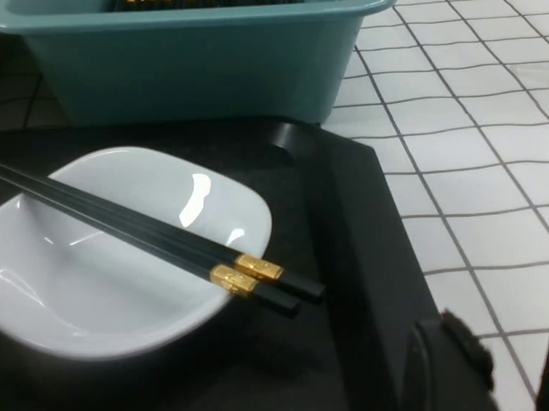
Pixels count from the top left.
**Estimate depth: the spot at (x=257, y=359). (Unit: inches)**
The spot at (x=257, y=359) lies at roughly 11.0 in from the camera.

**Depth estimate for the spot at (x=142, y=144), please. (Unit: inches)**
The spot at (x=142, y=144) lies at roughly 15.6 in from the camera.

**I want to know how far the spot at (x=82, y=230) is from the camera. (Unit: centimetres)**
Measured from the camera, the spot at (x=82, y=230) is 33.3 cm away.

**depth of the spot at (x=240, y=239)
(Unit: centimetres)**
The distance between the lens and the spot at (x=240, y=239) is 30.0 cm.

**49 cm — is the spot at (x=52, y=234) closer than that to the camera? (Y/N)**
Y

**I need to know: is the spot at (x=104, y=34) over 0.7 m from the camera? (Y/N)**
N

